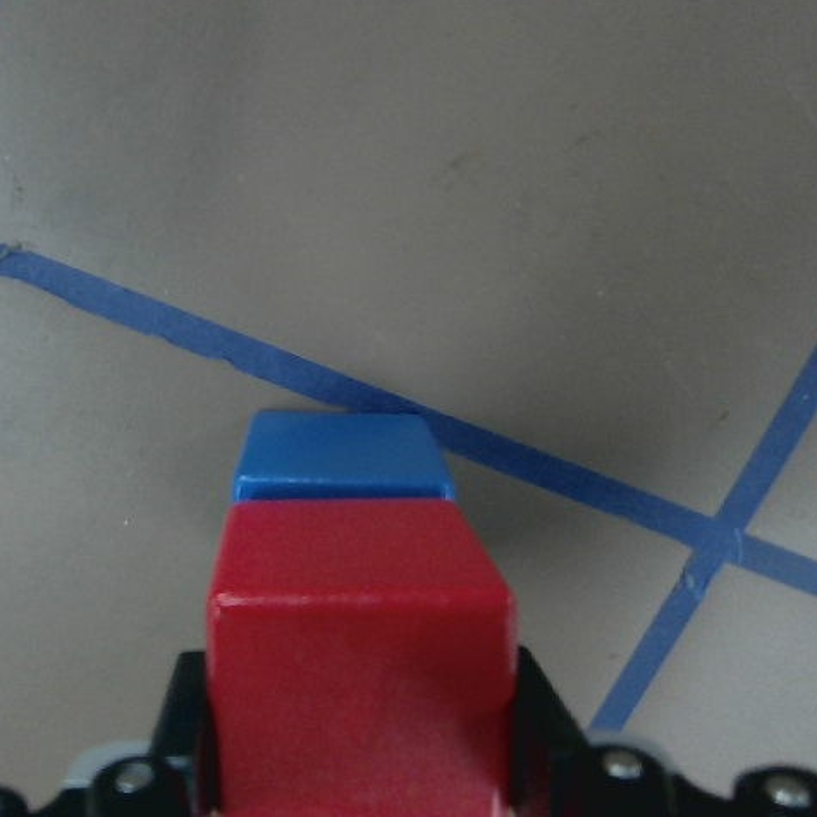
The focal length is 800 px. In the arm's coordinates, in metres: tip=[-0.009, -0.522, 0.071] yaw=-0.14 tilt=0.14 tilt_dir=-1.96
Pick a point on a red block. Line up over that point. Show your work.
Red block: at (358, 654)
Where the gripper would land: (353, 697)
Error right in the image ≈ 0.000 m
Error up in the image ≈ 0.026 m
Image right, in the arm's axes = (cos(yaw), sin(yaw)) = (cos(-0.14), sin(-0.14)) = (0.990, -0.140)
Image up, in the arm's axes = (-sin(yaw), cos(yaw)) = (0.140, 0.990)
Move = error right × image right + error up × image up = 0.000 × (0.990, -0.140) + 0.026 × (0.140, 0.990) = (0.004, 0.026) m
Target = tip + move = (-0.009, -0.522) + (0.004, 0.026) = (-0.005, -0.496) m
Length of the move = √(0.004² + 0.026²) = 0.026 m
Already lined up (within 0.02 m)? 0.026 ≥ 0.02, so no
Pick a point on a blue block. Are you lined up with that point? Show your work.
Blue block: at (339, 461)
Where the gripper would land: (353, 697)
Error right in the image ≈ -0.001 m
Error up in the image ≈ 0.039 m
Image right, in the arm's axes = (cos(yaw), sin(yaw)) = (cos(-0.14), sin(-0.14)) = (0.990, -0.140)
Image up, in the arm's axes = (-sin(yaw), cos(yaw)) = (0.140, 0.990)
Move = error right × image right + error up × image up = -0.001 × (0.990, -0.140) + 0.039 × (0.140, 0.990) = (0.004, 0.039) m
Target = tip + move = (-0.009, -0.522) + (0.004, 0.039) = (-0.005, -0.483) m
Length of the move = √(0.004² + 0.039²) = 0.039 m
Lined up (within 0.02 m)? 0.039 ≥ 0.02, so no
